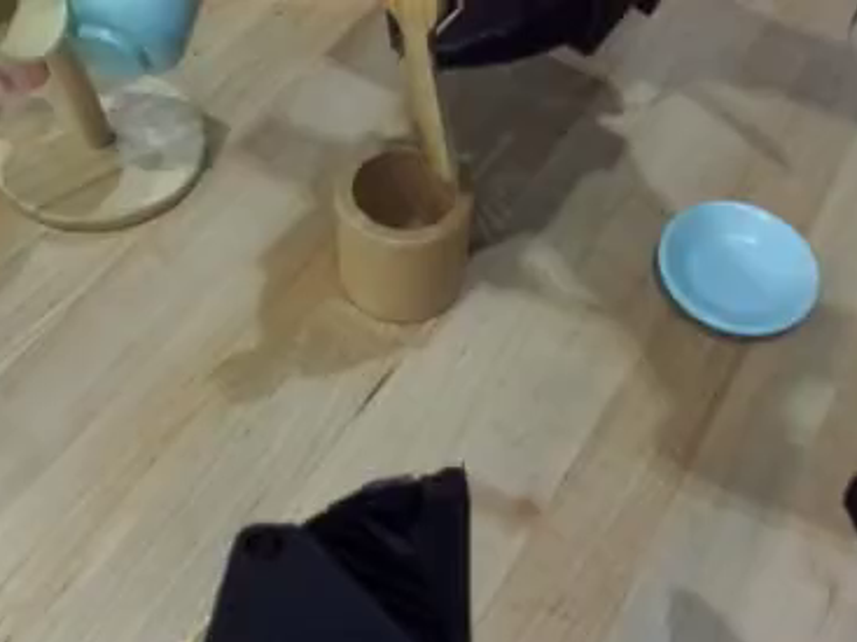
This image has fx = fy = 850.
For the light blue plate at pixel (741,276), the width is 8.0 centimeters.
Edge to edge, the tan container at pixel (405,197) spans 5.3 centimeters.
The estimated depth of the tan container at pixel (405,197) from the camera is 38.2 centimeters.
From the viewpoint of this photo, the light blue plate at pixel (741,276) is 41.8 centimeters away.
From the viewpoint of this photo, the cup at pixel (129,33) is 32.7 centimeters away.
